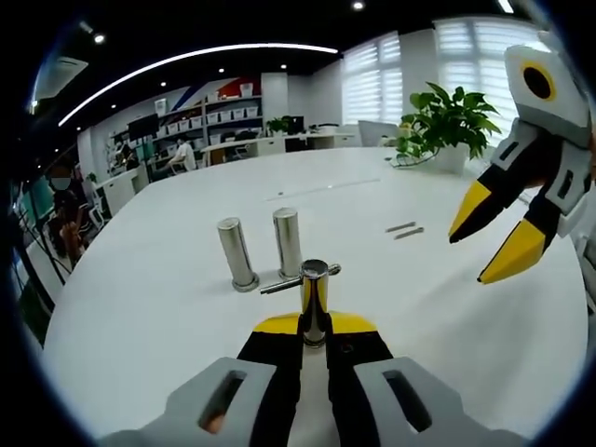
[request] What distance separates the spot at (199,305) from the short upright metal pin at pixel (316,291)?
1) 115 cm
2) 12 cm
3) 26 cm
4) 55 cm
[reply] 2)
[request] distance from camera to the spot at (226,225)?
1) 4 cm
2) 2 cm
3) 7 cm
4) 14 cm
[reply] 4)
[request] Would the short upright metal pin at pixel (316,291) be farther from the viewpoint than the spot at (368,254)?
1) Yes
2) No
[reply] 2)
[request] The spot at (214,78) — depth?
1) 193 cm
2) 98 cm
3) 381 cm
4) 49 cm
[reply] 3)
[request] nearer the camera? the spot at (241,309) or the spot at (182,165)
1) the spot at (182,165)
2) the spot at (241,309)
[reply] 2)
